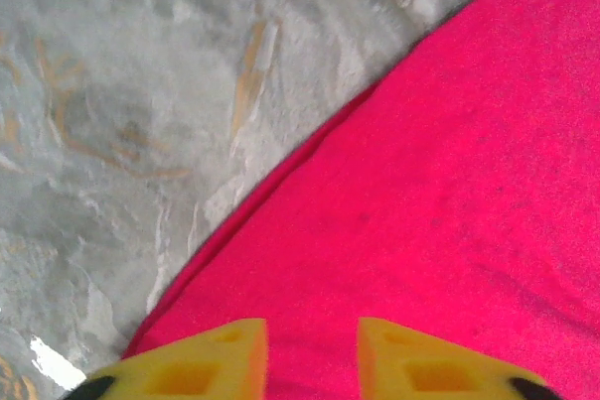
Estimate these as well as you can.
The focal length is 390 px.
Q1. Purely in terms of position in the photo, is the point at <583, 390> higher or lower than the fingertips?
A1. The point at <583, 390> is lower in the photo.

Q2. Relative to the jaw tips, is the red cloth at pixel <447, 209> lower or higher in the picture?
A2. The red cloth at pixel <447, 209> is higher in the picture.

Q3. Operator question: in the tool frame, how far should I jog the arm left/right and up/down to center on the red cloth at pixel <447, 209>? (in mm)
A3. Shift 75mm to the right and 29mm down.

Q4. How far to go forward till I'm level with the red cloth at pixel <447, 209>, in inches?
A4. Roughly 4.8in.

